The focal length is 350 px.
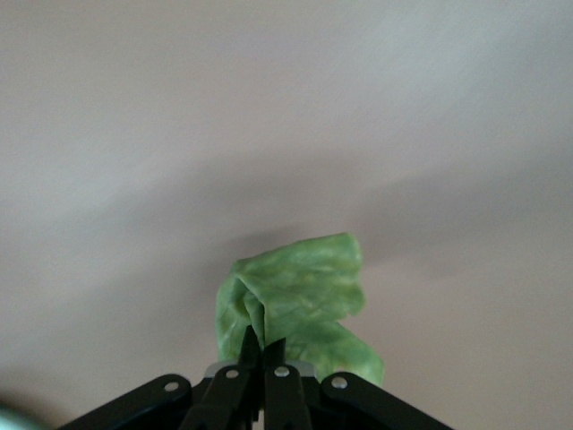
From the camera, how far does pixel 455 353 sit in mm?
286

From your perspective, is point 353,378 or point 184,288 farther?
point 184,288

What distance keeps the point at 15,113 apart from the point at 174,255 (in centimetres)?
16.3

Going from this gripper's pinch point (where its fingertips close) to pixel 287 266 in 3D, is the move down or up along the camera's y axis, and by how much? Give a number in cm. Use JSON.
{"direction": "up", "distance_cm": 3.6}

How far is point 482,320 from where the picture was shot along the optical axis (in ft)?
0.904

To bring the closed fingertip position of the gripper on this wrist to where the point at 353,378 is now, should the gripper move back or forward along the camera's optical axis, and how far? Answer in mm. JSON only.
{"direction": "back", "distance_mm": 53}

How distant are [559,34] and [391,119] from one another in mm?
113

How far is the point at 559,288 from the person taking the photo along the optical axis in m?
0.262

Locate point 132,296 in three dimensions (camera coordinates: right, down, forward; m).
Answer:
(-0.136, 0.069, 0.299)

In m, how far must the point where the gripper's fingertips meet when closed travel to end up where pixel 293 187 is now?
0.128

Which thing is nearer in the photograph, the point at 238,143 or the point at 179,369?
the point at 238,143

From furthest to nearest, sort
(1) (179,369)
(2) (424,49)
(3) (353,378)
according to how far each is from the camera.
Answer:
(1) (179,369) → (2) (424,49) → (3) (353,378)

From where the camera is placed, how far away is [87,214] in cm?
28.2

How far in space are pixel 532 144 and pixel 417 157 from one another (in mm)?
77

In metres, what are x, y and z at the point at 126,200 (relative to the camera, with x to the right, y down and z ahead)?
(-0.130, -0.013, 0.276)

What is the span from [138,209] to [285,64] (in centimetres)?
15.9

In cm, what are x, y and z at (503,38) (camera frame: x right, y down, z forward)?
(13.9, -11.5, 22.2)

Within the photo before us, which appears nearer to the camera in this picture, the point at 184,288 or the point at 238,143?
the point at 238,143

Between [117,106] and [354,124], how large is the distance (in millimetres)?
176

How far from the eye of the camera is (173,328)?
0.998 ft

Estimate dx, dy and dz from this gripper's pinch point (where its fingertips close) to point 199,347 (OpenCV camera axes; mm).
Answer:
(-69, 56, 143)

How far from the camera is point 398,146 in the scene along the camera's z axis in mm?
246

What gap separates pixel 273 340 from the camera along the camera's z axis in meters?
0.145

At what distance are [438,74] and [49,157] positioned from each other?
0.297 metres

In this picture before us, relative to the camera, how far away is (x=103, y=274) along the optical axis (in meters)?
0.296

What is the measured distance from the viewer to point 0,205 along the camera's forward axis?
28.7cm

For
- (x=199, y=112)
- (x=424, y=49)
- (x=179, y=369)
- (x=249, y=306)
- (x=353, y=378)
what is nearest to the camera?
(x=353, y=378)
